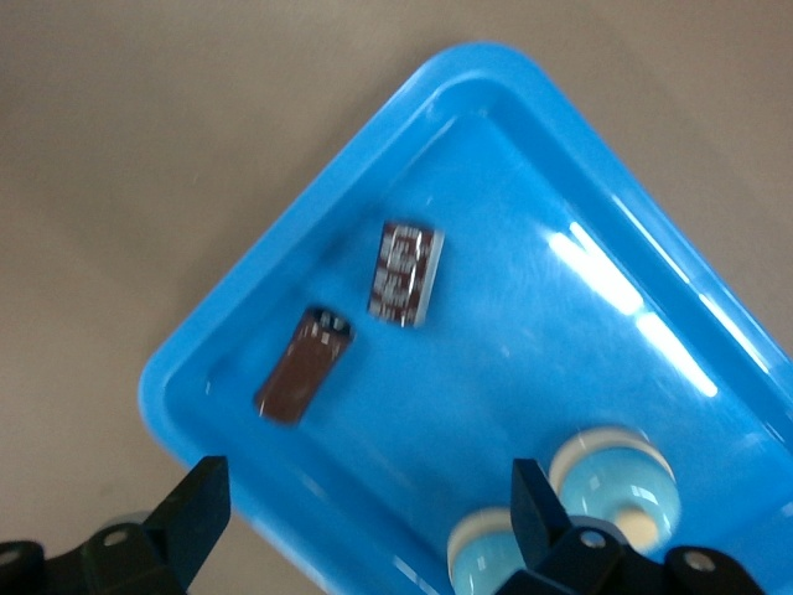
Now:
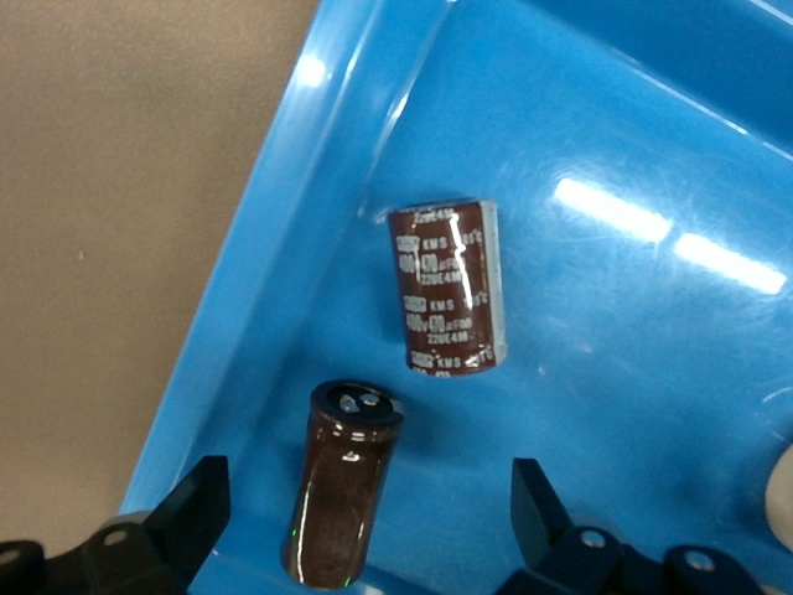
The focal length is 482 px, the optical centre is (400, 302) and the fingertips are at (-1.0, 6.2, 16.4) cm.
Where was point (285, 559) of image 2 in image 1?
[257, 397]
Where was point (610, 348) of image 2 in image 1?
[489, 342]
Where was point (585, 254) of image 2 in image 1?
[490, 284]
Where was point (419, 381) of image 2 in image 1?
[370, 324]
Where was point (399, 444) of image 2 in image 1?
[346, 354]
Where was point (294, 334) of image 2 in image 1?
[302, 275]
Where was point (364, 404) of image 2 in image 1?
[334, 326]
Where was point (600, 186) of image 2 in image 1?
[511, 249]
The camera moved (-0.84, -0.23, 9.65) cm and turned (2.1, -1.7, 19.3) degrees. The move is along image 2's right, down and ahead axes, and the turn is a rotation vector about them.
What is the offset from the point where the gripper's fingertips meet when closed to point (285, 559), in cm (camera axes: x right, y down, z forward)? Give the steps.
In image 1: (257, 397)
Lens distortion: small
Without the rotation = (257, 397) rotated by (-2.1, 1.7, -19.3) degrees = (313, 454)
Parallax in y = 454 - 559 = -105 px
Pixels from centre = 454 - 302 = 152 px
Depth = (focal length * move down - pixels from centre * move ahead) / parallax = (482 * (-0.23) - 152 * 9.65) / (-105) = (-110.86 - 1466.8) / (-105) = -1577.66 / (-105) = 15.0 cm
Right of the camera = (x - centre x) * depth / focal length = (285 - 400) * 15.0 / 482 = -3.6 cm
Down from the camera = (y - centre y) * depth / focal length = (559 - 302) * 15.0 / 482 = 8.0 cm
From the fingertips = (right, down, depth) - fingertips = (-3.6, 8.0, 15.0) - (-1.0, 6.2, 16.4) = (-2.6, 1.8, -1.4) cm
Between the fingers? maybe
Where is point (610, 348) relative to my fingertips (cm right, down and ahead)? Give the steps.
In image 1: (489, 342)
Lens distortion: small
Without the rotation = (489, 342) rotated by (-2.1, 1.7, -19.3) degrees = (515, 325)
Parallax in x = 515 - 610 = -95 px
Pixels from centre = 515 - 400 = 115 px
Depth = (focal length * move right - pixels from centre * move ahead) / parallax = (482 * (-0.84) - 115 * 9.65) / (-95) = (-404.88 - 1109.75) / (-95) = -1514.63 / (-95) = 15.9 cm
Right of the camera = (x - centre x) * depth / focal length = (610 - 400) * 15.9 / 482 = 6.9 cm
Down from the camera = (y - centre y) * depth / focal length = (348 - 302) * 15.9 / 482 = 1.5 cm
From the fingertips = (right, down, depth) - fingertips = (6.9, 1.5, 15.9) - (-1.0, 6.2, 16.4) = (7.9, -4.7, -0.5) cm
Between the fingers? no
